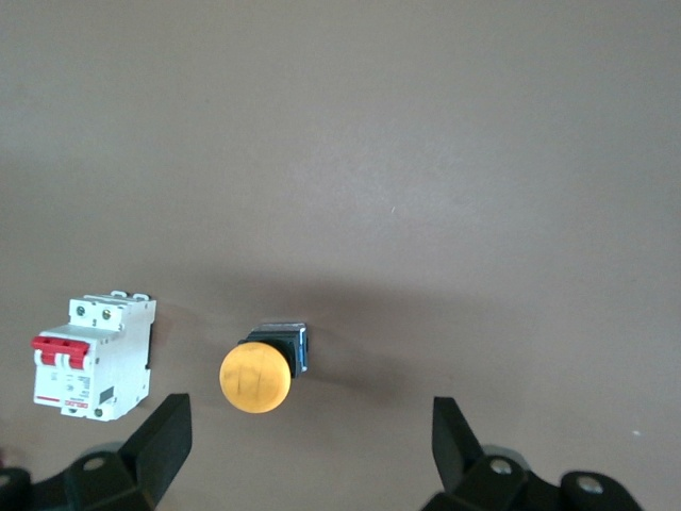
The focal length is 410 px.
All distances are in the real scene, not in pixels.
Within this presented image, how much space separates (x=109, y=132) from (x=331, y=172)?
0.167 meters

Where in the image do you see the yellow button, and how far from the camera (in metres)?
(256, 375), 0.221 metres

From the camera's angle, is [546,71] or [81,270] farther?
[81,270]

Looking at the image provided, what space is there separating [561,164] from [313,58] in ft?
0.610

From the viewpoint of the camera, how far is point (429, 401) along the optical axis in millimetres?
292

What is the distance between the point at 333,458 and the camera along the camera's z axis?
0.981 feet

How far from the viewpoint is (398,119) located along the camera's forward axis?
0.933ft

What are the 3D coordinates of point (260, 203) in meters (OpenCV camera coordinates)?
(-0.059, -0.038, 0.294)

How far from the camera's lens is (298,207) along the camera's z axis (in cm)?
29.2

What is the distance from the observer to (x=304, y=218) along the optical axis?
292mm

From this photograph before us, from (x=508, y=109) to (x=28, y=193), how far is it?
0.354 m

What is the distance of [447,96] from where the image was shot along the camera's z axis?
11.08 inches

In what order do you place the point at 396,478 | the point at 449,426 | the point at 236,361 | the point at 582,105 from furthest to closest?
the point at 396,478 > the point at 582,105 > the point at 236,361 > the point at 449,426

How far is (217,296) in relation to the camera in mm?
299

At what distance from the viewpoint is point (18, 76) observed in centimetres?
30.2

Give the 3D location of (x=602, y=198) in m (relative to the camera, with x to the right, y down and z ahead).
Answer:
(0.177, -0.040, 0.278)

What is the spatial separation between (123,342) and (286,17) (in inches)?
9.74
